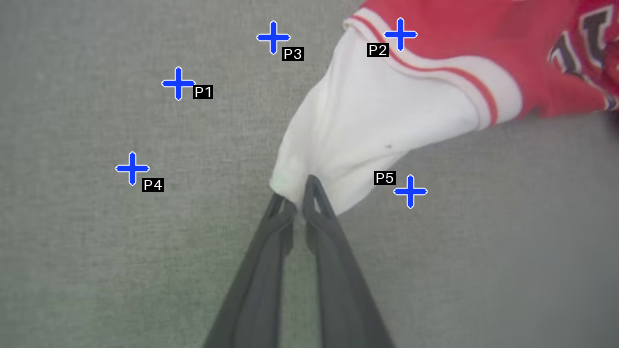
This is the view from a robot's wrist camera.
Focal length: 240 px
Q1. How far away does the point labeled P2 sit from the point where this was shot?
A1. Looks like 14.1 centimeters.

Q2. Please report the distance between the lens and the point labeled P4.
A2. 12.2 centimeters from the camera.

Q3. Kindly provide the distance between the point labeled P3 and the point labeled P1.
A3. The distance is about 6.2 centimeters.

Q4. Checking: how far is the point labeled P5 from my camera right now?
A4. About 13.2 centimeters.

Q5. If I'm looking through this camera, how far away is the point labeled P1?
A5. Roughly 13.3 centimeters.

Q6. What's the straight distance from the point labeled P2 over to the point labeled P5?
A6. 9.5 centimeters

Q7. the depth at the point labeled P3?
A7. The depth is 14.4 centimeters.

